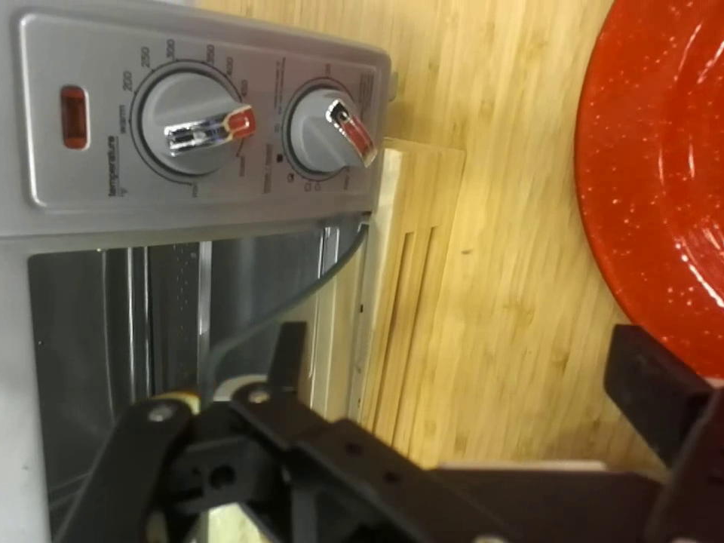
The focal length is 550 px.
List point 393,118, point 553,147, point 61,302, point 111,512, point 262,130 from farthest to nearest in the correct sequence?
point 61,302, point 393,118, point 553,147, point 262,130, point 111,512

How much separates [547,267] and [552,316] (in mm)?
28

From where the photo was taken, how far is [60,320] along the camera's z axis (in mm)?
443

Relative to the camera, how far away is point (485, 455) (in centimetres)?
35.2

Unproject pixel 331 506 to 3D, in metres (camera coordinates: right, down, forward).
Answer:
(-0.005, 0.042, 0.097)

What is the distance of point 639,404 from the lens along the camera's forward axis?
14.3 centimetres

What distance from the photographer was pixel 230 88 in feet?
0.667

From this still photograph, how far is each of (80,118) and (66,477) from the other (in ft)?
1.324

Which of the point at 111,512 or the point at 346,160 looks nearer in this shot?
the point at 111,512

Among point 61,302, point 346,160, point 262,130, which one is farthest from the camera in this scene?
point 61,302

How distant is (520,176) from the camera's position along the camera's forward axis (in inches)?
12.27

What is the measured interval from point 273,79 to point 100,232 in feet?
0.286

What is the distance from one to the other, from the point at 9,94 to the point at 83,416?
378 millimetres

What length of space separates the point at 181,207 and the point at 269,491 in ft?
0.424

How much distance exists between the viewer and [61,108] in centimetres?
17.5

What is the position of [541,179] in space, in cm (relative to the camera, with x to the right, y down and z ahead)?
(9.8, -5.0, 30.5)

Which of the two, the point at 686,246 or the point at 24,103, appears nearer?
the point at 24,103

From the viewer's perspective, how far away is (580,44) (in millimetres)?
282

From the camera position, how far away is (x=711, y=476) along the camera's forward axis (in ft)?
0.279

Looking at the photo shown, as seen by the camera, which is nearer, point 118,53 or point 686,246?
point 118,53

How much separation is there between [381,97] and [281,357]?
17.0cm

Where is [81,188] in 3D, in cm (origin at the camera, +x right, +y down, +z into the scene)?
(-9.5, -2.8, 18.6)

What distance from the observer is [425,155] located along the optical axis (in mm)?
298
